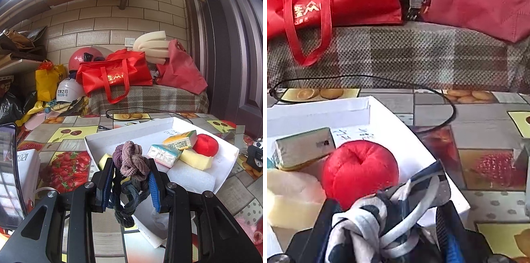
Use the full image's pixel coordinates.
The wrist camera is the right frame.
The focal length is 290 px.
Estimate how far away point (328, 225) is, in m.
0.096
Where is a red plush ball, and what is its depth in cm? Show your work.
Location: (358, 174)
Opposite edges: (322, 187), (392, 153)
Apparent size = sqrt((392 - 322)^2 + (187 - 153)^2) = 78 px
True size: about 6.6 cm
Distance = focal length * true size / apparent size = 290 * 6.6 / 78 = 24.5 cm
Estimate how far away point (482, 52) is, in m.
0.599
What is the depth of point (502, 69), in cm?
59.7
